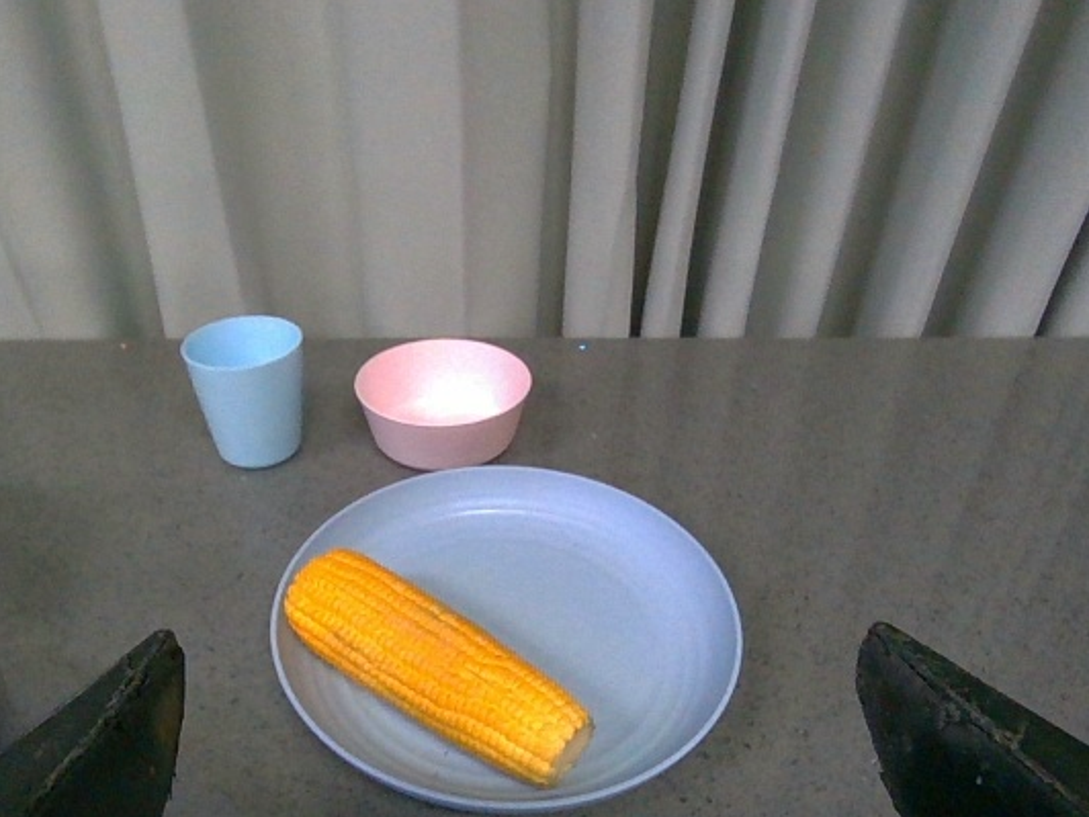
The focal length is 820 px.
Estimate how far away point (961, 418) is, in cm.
61.5
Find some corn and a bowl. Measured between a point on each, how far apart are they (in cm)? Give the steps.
Corn: pixel (361, 619), depth ≈ 37.5 cm
Bowl: pixel (443, 396), depth ≈ 61.3 cm
Offset across the image ≈ 12.8 cm
Depth offset = 61.3 - 37.5 = 23.8 cm
Distance = √(offset across the image² + depth offset²) = √(12.8² + 23.8²) = 27.0 cm
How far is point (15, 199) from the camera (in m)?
0.669
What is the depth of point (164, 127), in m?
0.616
